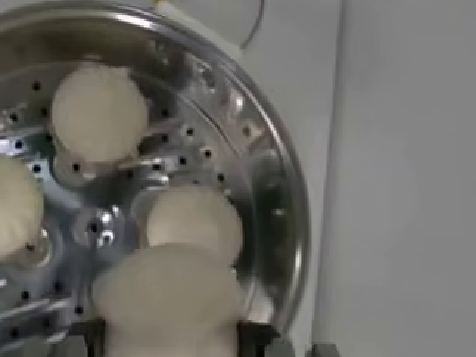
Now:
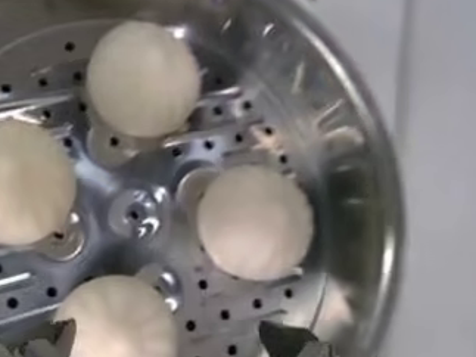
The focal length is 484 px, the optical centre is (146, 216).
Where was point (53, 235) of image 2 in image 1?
[26, 247]
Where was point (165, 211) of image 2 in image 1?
[120, 225]
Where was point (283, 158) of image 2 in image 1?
[221, 177]
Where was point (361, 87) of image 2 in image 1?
[276, 121]
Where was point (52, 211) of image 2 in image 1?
[25, 229]
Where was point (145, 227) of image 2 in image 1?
[103, 239]
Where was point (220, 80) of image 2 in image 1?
[166, 111]
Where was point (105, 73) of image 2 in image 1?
[67, 111]
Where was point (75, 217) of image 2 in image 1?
[44, 232]
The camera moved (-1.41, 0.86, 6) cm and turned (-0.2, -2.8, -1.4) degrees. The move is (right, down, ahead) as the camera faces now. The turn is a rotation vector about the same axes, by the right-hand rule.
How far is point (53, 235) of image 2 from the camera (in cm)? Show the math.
In image 1: (26, 247)
Lens distortion: small
Corrected for the turn = (26, 247) rotated by (0.2, 2.8, 1.4) degrees = (50, 242)
Shift in y = 242 - 235 = 7 px, too small to triangulate
Depth: about 30.8 cm
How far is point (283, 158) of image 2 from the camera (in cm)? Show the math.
In image 1: (221, 177)
Lens distortion: small
Corrected for the turn = (221, 177) rotated by (0.2, 2.8, 1.4) degrees = (246, 177)
Shift in x = 246 - 283 = -37 px
Pixels from centre = 246 - 146 = 100 px
Depth = (focal length * move right - pixels from centre * move ahead) / shift = (484 * (-1.41) - 100 * 6) / (-37) = (-682.44 - 600) / (-37) = -1282.44 / (-37) = 34.7 cm
